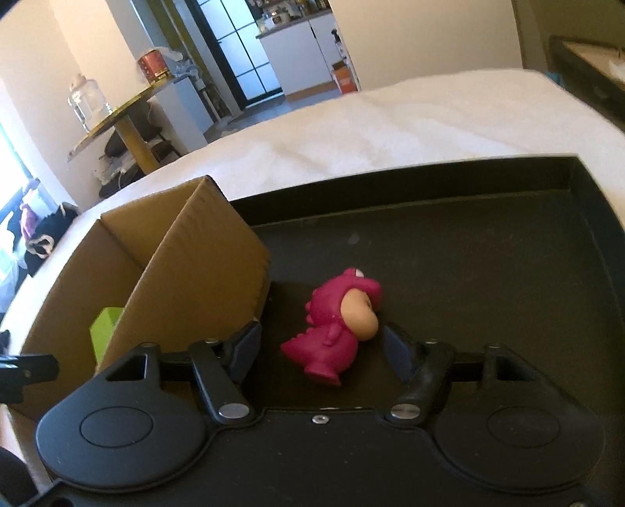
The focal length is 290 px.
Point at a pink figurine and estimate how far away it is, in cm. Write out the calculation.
Location: (341, 309)
Edges: (305, 373), (366, 278)
Size in pixels = √((366 - 305)² + (373 - 278)²) = 113 px
Real size ≈ 5.7 cm
Distance from the camera = focal length × real size / size in pixels = 290 × 5.7 / 113 = 14.6 cm
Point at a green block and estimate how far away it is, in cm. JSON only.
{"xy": [102, 328], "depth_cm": 16.3}
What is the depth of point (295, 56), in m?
2.03
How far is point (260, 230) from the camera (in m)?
0.26
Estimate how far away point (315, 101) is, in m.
2.11
